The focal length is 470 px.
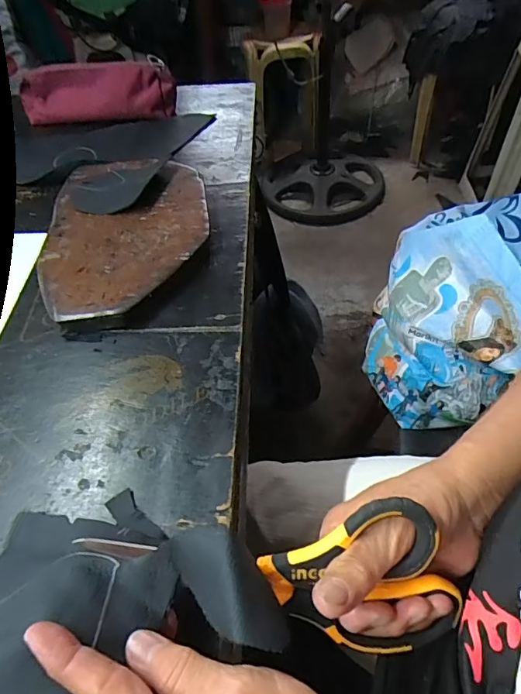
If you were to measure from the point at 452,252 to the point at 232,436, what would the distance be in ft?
1.05

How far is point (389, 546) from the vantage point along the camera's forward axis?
240 millimetres

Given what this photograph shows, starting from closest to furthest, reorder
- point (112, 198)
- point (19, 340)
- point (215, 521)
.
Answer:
1. point (215, 521)
2. point (19, 340)
3. point (112, 198)

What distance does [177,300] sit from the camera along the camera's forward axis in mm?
459

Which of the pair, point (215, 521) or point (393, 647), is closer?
point (393, 647)

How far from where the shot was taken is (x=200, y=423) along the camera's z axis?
0.37 m

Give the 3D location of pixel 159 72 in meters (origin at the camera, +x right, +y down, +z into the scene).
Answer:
(-0.148, -0.403, 0.689)

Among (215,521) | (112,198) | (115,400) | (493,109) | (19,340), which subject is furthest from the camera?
(493,109)

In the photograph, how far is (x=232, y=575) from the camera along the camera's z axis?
0.22 meters

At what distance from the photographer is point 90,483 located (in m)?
0.34

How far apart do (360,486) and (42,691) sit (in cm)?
33.5

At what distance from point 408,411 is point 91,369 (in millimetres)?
382

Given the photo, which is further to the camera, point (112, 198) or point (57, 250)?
point (112, 198)

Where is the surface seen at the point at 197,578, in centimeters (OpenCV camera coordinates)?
(-3.2, 11.7, 23.7)

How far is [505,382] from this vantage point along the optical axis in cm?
52.2

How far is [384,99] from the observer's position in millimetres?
1867

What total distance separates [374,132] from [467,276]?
1760 mm

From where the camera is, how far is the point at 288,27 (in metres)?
1.91

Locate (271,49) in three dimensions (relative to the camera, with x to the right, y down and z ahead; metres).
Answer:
(0.040, -1.054, 1.667)

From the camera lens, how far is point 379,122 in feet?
6.44

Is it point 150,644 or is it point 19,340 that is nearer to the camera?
point 150,644

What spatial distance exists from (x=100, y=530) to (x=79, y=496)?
71 millimetres

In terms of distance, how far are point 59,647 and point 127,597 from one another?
0.135ft
